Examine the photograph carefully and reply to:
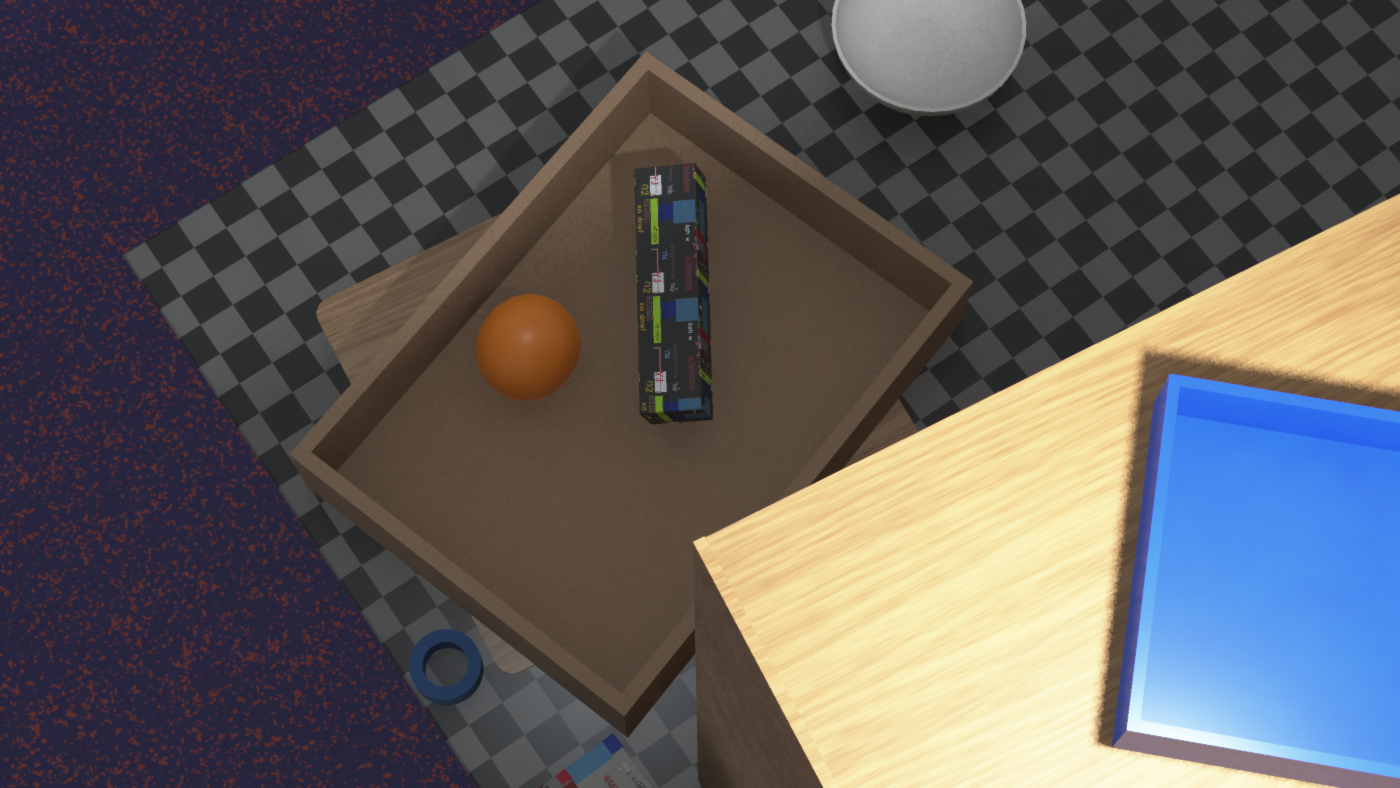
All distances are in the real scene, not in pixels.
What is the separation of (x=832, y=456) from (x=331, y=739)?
3.108 feet

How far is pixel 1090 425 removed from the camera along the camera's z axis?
1071 mm

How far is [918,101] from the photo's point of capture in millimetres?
1790

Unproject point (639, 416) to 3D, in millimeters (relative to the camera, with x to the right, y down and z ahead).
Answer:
(-44, 17, 1712)

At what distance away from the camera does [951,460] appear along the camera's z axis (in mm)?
1065

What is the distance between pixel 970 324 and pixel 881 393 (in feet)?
0.436

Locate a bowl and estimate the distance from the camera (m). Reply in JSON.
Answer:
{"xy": [929, 50], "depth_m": 1.810}

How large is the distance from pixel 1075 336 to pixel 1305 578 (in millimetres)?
703

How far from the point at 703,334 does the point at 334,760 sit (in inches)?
35.31

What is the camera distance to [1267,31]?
5.969ft

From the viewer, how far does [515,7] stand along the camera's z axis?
2.668 metres

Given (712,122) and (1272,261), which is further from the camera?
(712,122)

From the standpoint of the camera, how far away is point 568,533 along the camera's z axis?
5.519 ft

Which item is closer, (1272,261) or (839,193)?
(1272,261)

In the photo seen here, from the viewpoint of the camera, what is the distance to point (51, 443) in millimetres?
2494

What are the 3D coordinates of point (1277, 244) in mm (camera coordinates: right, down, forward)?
(436, -113, 1759)

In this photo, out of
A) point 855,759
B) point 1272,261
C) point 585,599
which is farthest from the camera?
point 585,599

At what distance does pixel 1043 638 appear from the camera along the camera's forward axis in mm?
1038
